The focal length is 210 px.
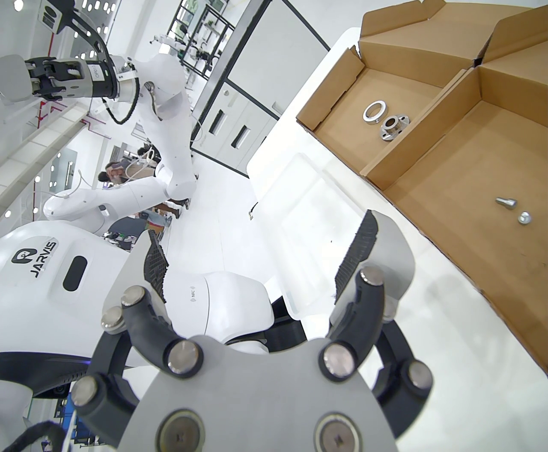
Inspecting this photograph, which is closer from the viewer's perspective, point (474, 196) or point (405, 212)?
point (474, 196)

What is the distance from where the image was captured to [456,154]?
0.294 m

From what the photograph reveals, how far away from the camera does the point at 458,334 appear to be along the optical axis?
0.773ft

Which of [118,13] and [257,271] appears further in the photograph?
[118,13]

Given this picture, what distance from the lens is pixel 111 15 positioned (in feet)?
13.023

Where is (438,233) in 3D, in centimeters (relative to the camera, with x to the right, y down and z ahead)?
(26.1, 2.1, 28.5)

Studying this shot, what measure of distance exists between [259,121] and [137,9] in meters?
5.380

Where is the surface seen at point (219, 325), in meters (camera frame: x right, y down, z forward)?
(-0.096, 0.242, 0.462)

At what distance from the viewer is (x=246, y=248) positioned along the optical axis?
6.788ft

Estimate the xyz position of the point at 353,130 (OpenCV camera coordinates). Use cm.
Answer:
(21.9, -21.1, 47.5)

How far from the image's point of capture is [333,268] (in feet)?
1.352

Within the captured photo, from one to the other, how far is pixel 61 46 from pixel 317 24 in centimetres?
557.4

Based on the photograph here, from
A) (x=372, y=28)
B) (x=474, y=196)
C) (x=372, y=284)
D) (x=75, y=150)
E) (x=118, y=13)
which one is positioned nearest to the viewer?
(x=372, y=284)

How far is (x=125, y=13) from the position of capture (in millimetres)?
3870

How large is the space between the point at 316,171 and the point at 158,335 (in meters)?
0.502

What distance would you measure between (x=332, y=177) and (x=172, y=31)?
17.723 feet

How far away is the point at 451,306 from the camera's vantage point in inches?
9.84

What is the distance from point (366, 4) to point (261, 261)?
2.505 m

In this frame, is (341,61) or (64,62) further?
(341,61)

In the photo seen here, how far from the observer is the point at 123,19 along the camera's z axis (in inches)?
155.04

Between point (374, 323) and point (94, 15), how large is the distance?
6865 millimetres

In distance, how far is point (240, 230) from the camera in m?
2.290

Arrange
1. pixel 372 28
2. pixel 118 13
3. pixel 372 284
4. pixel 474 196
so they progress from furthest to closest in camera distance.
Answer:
1. pixel 118 13
2. pixel 372 28
3. pixel 474 196
4. pixel 372 284
